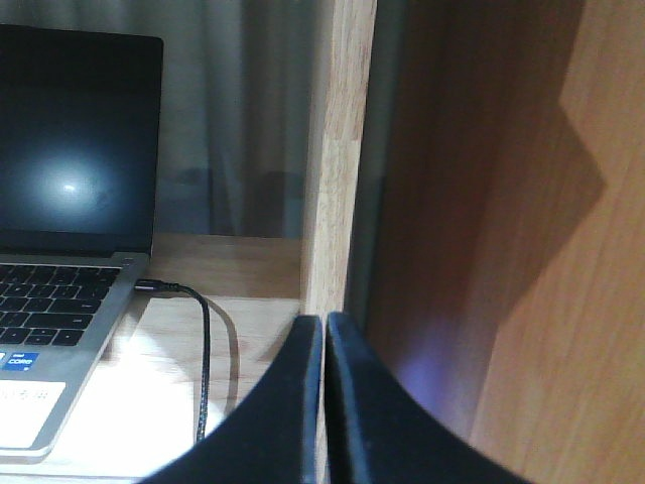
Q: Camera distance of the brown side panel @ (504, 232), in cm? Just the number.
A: 36.3
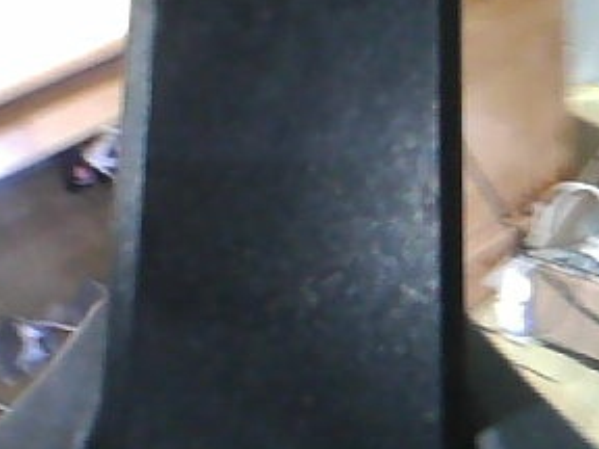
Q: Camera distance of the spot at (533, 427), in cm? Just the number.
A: 10.9
